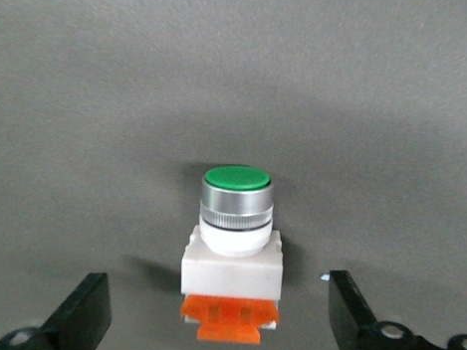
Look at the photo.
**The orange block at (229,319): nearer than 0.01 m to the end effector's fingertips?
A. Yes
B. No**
B

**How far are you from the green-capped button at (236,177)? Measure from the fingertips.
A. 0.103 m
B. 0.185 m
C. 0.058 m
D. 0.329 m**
C

